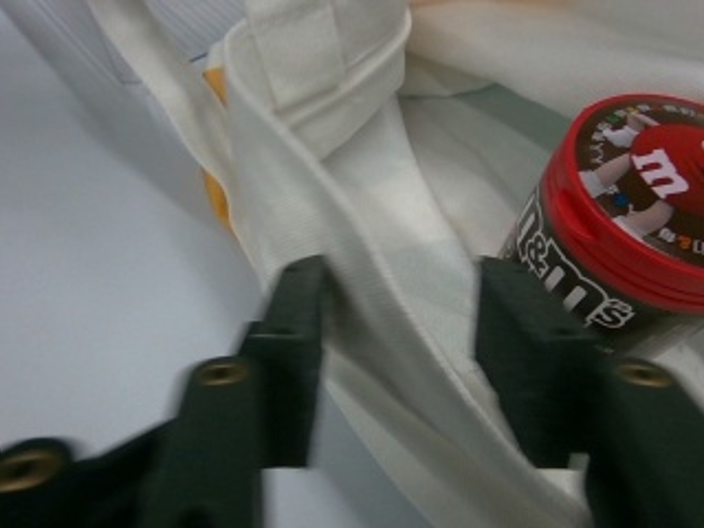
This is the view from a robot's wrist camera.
The z-distance from the camera to point (106, 260) is nineteen centimetres.
The depth of point (152, 273) exceeds that of point (557, 188) by six centimetres.
Point (606, 64) is at a depth of seventeen centimetres.
The z-distance from the camera to point (383, 133) is twenty centimetres.
Point (689, 168) lies at roughly twelve centimetres from the camera.
From the lens, point (683, 229) is about eleven centimetres away.
